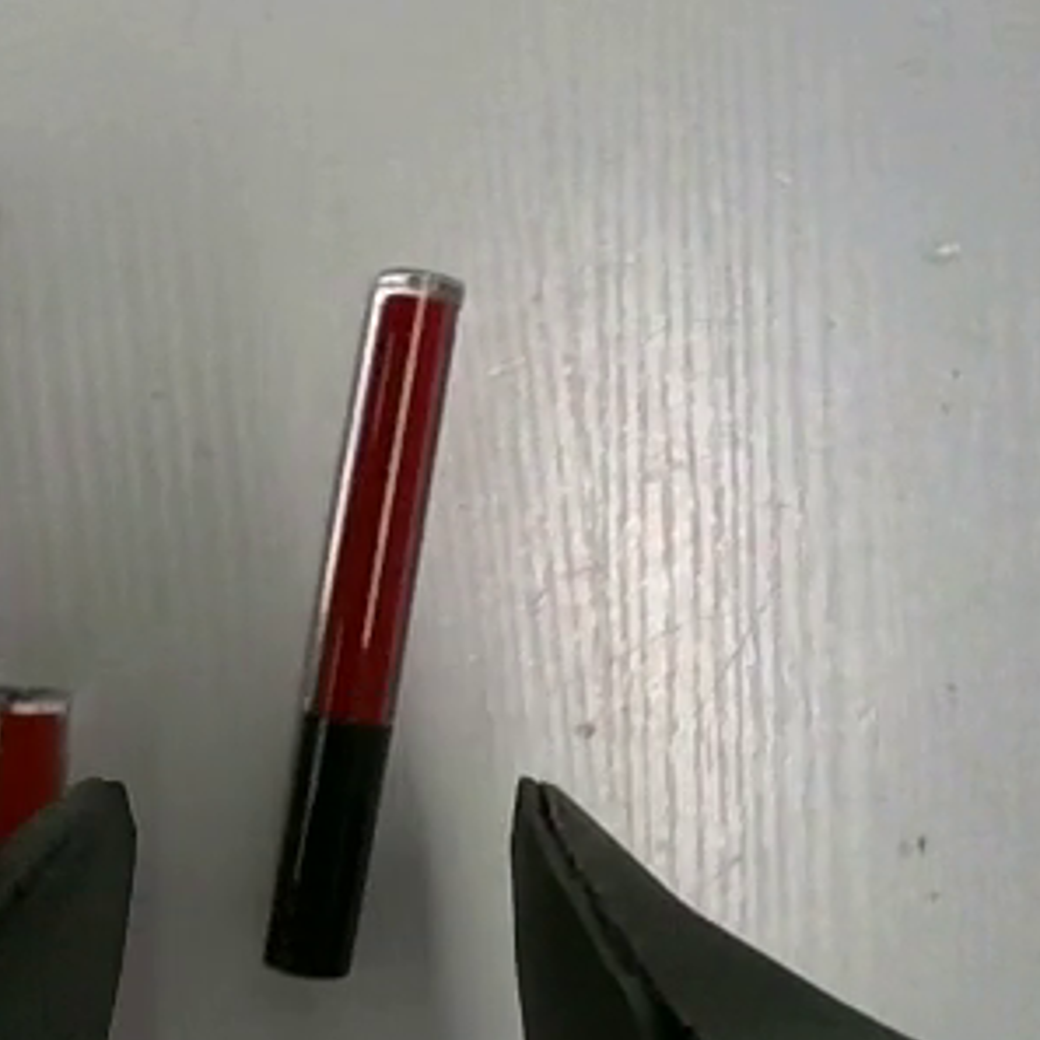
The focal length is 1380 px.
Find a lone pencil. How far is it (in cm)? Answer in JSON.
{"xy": [358, 625], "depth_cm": 19.9}
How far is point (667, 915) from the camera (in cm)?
10.6
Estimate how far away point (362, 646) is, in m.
0.199
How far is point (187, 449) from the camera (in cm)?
20.9
